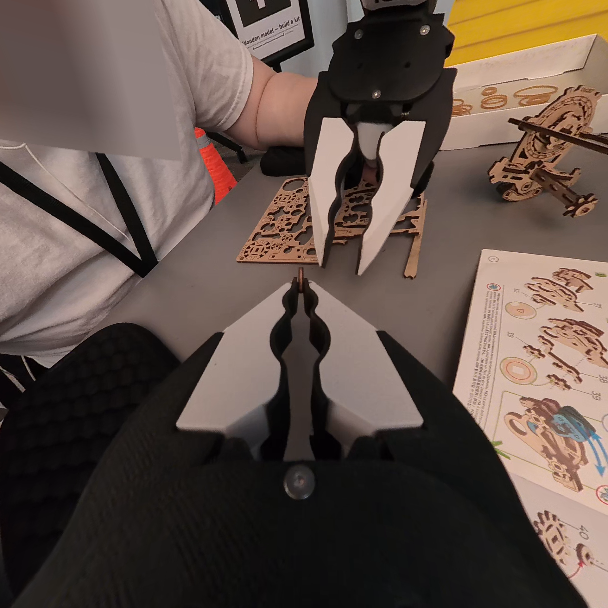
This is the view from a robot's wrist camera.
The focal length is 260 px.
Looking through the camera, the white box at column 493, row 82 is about thirty-seven centimetres away.
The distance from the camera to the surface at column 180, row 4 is twenty-eight centimetres.
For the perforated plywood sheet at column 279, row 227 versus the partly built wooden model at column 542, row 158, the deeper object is the perforated plywood sheet.
